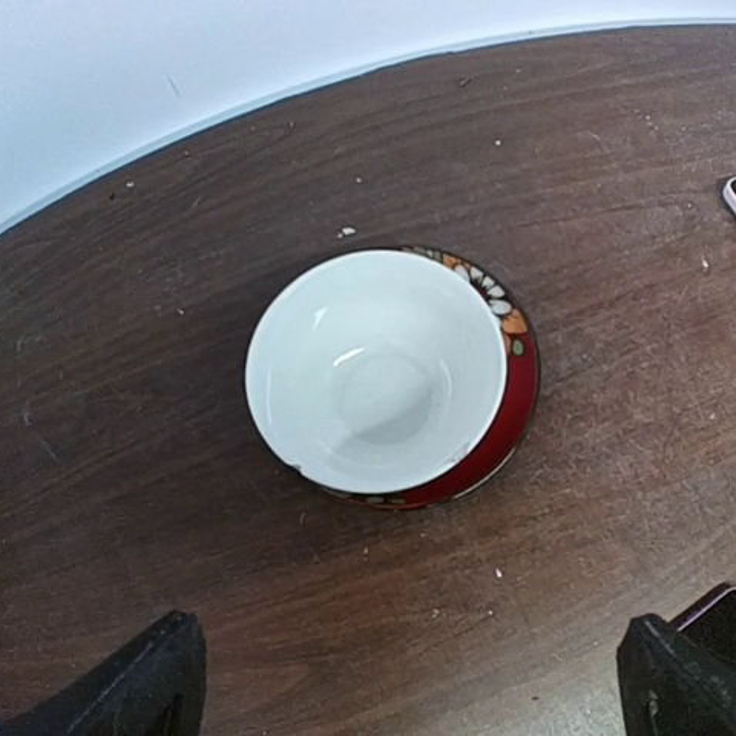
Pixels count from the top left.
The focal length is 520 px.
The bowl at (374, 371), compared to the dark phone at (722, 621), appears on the left side in the image.
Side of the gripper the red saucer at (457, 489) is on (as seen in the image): right
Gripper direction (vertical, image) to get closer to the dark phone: down.
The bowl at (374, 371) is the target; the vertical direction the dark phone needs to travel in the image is up.
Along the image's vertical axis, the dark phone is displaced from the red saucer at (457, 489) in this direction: down.
